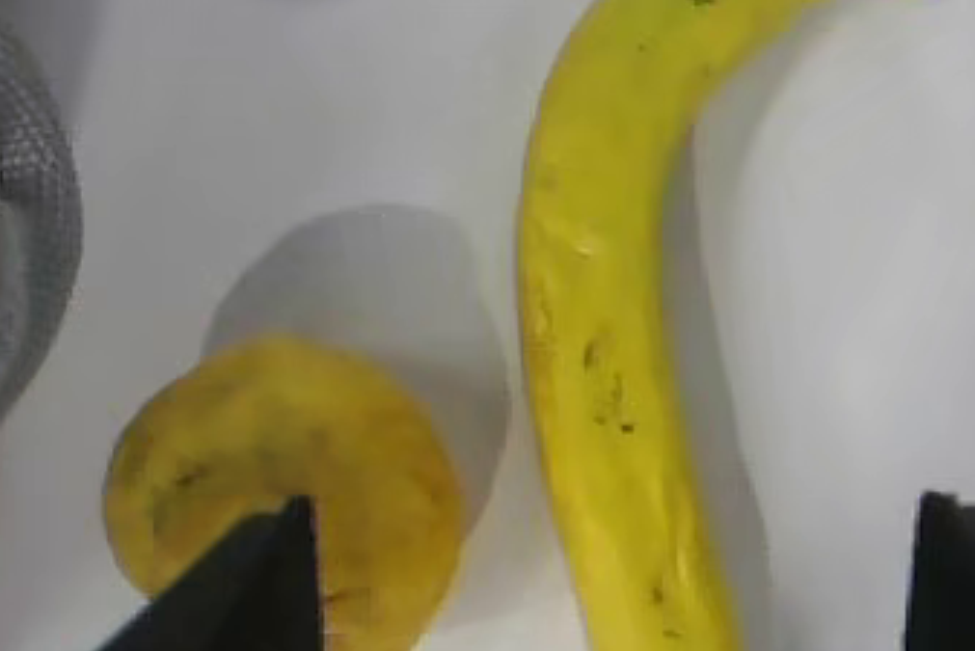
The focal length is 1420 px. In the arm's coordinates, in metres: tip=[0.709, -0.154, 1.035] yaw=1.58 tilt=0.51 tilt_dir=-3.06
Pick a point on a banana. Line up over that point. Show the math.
Banana: at (669, 30)
Where the gripper would land: (625, 492)
Offset right in the image ≈ 0.010 m
Offset up in the image ≈ 0.098 m
Image right, in the arm's axes = (cos(yaw), sin(yaw)) = (cos(1.58), sin(1.58)) = (-0.009, 1.000)
Image up, in the arm's axes = (-sin(yaw), cos(yaw)) = (-1.000, -0.009)
Move = offset right × image right + offset up × image up = 0.010 × (-0.009, 1.000) + 0.098 × (-1.000, -0.009) = (-0.098, 0.009) m
Goal = tip + move = (0.709, -0.154) + (-0.098, 0.009) = (0.611, -0.145) m
Distance to move = √((-0.098)² + 0.009²) = 0.098 m
Lined up to begin with (within 0.02 m)? 0.098 ≥ 0.02, so no
